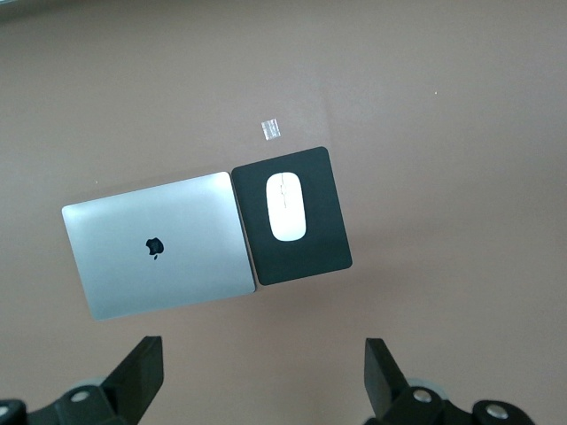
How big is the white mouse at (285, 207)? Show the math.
Actual span ≈ 11.5 cm
Endpoints: (281, 172), (290, 241)
Span in pixels = √((290 − 281)² + (241 − 172)²) = 70 px
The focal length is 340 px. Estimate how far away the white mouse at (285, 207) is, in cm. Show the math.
Depth = focal length × actual span / span in pixels = 340 × 11.5 / 70 = 55.9 cm
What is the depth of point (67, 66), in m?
0.568
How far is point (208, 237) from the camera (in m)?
0.575
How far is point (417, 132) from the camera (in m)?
0.545
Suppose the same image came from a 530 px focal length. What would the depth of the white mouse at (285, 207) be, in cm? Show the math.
Depth = focal length × actual span / span in pixels = 530 × 11.5 / 70 = 87.1 cm
